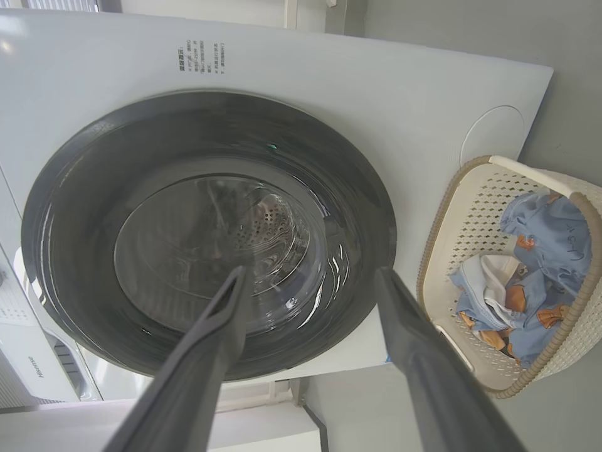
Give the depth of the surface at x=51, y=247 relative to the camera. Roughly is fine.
14 in
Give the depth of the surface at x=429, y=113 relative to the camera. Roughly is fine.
16 in
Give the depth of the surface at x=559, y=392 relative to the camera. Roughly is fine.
16 in
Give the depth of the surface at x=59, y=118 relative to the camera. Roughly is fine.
13 in
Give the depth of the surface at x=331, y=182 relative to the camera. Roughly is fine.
15 in
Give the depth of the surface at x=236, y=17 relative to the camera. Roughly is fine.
45 in
